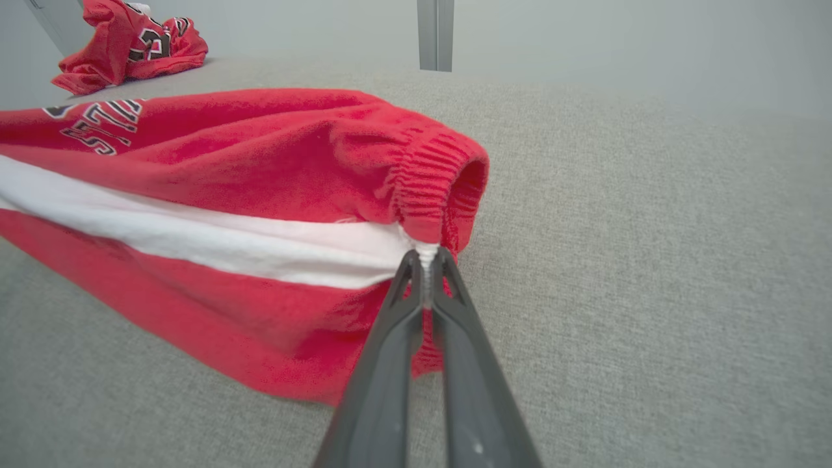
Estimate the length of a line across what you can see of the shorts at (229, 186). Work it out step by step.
Actual size ~ 14.2 cm
Opposite edges: (169, 342), (268, 89)
Size in pixels = sqrt((268 - 169)**2 + (342 - 89)**2) = 272 px
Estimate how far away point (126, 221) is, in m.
0.147
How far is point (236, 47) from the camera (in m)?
0.811
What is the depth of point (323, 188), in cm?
13.7
